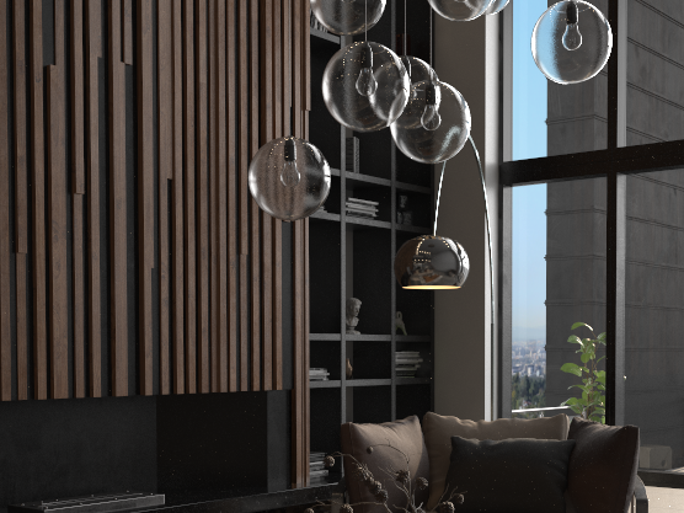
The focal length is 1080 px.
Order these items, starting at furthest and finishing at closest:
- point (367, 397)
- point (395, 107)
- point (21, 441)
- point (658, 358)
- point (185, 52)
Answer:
1. point (367, 397)
2. point (658, 358)
3. point (185, 52)
4. point (21, 441)
5. point (395, 107)

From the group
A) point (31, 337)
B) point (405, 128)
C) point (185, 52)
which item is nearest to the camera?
point (405, 128)

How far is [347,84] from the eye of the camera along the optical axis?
292 centimetres

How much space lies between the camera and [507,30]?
7.56 m

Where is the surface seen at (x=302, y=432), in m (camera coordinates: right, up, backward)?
(-0.23, -1.02, -6.22)

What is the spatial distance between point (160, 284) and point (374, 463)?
1.44m

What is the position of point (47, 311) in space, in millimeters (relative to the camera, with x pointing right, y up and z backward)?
(-1341, -260, -5016)

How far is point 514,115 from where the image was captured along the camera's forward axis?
7.53m

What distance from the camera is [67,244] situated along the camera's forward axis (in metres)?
5.13

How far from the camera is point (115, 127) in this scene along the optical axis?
5.34 m

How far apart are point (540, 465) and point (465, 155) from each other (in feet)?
9.49

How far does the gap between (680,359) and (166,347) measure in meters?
3.19

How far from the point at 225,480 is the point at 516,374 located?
2.35 meters

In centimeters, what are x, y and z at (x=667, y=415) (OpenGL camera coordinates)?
(205, -99, -661)

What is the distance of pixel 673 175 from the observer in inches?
265

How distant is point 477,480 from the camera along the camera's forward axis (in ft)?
17.1

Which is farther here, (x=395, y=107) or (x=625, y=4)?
(x=625, y=4)

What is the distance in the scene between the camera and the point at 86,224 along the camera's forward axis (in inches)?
205

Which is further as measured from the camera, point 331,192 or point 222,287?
point 331,192

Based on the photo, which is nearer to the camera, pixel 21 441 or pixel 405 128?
pixel 405 128

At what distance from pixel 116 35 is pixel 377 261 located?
2.53 m

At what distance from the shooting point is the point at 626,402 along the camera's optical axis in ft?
22.3

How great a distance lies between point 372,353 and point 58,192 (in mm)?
2789
